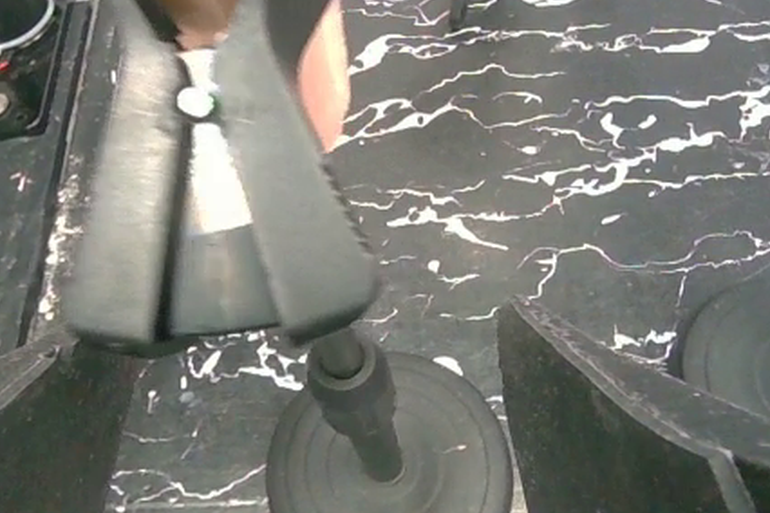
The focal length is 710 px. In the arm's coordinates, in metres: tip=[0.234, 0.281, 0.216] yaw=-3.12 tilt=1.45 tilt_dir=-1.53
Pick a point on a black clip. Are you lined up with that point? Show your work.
Black clip: at (154, 284)
Where the gripper would land, going straight down: (315, 312)
Gap right in the image: about -0.009 m
Gap up in the image: about -0.027 m, after correcting for the viewing angle (in raw pixels, the point is above the landing spot)
Image right, in the arm's axes = (cos(yaw), sin(yaw)) = (cos(-3.12), sin(-3.12)) = (-1.000, -0.022)
Image up, in the arm's axes = (-sin(yaw), cos(yaw)) = (0.022, -1.000)
Move = gap right * image right + gap up * image up = -0.009 * (-1.000, -0.022) + (-0.027) * (0.022, -1.000) = (0.008, 0.027) m
New position = tip + move = (0.234, 0.281) + (0.008, 0.027) = (0.242, 0.308) m
Length of the move = sqrt(0.008^2 + 0.027^2) = 0.028 m
Lined up (within 0.02 m)? 0.028 >= 0.02, so no
